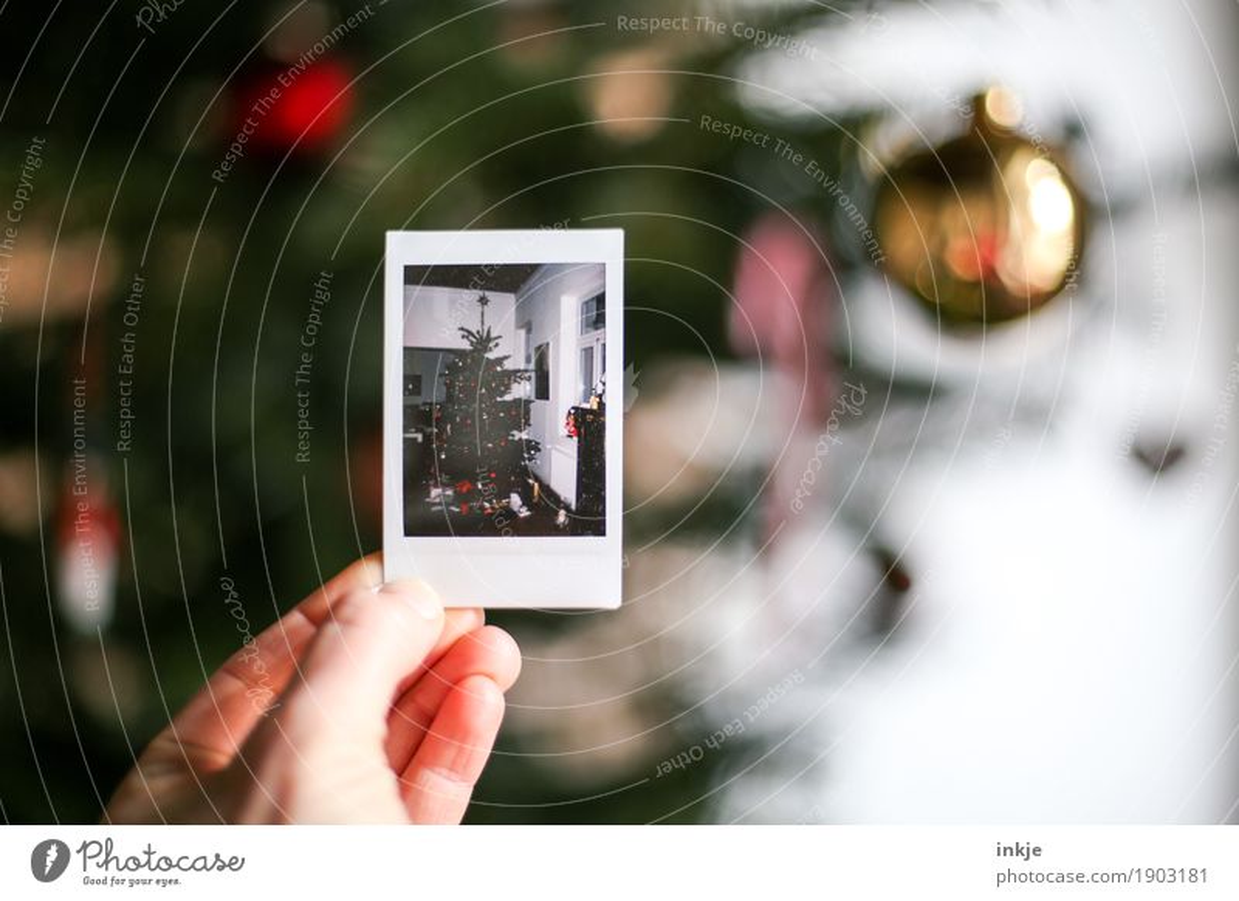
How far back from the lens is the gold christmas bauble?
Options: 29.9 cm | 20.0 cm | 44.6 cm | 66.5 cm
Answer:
44.6 cm
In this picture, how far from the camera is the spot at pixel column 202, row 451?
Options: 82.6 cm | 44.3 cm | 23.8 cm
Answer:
44.3 cm
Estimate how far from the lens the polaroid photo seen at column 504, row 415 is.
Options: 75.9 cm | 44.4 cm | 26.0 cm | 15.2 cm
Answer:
44.4 cm
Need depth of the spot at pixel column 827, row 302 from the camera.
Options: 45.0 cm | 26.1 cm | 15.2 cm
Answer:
45.0 cm
